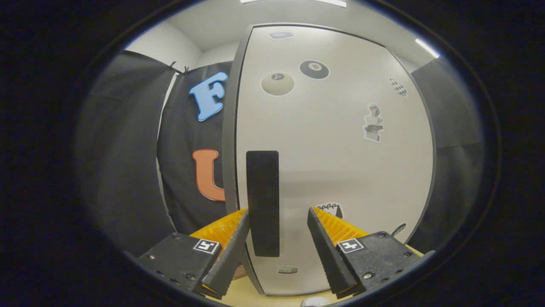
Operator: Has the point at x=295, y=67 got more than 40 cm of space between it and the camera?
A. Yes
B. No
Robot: B
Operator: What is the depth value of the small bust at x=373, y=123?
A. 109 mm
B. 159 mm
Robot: B
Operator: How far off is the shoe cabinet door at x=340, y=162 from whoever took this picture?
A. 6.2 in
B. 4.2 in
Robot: A
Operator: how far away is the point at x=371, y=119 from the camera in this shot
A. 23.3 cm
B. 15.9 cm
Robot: B
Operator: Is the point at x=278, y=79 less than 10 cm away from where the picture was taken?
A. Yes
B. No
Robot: B
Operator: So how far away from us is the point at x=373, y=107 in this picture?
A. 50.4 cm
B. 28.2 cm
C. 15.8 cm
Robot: C
